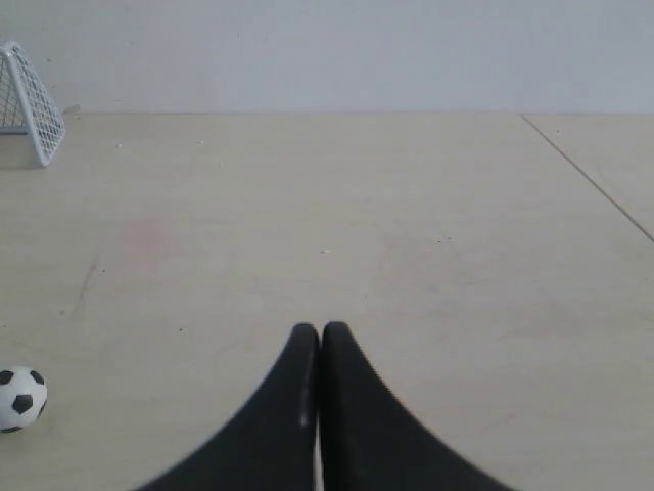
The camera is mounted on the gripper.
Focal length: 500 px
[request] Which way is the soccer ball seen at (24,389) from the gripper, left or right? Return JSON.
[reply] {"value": "left"}
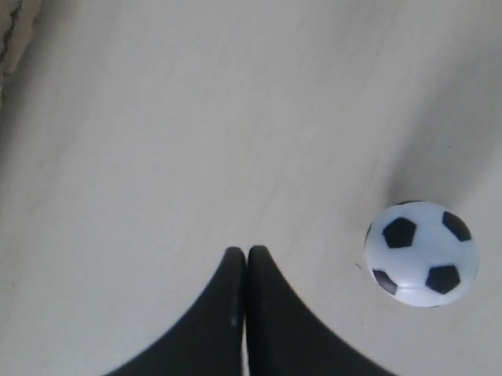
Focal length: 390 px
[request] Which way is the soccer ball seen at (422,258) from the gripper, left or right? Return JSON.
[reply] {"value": "right"}
